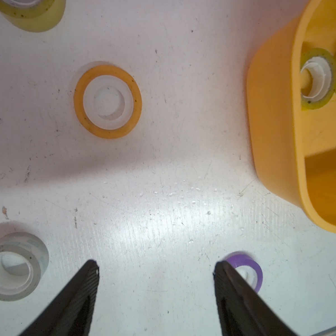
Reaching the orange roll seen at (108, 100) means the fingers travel 4cm to the left, 6cm up and 10cm forward.
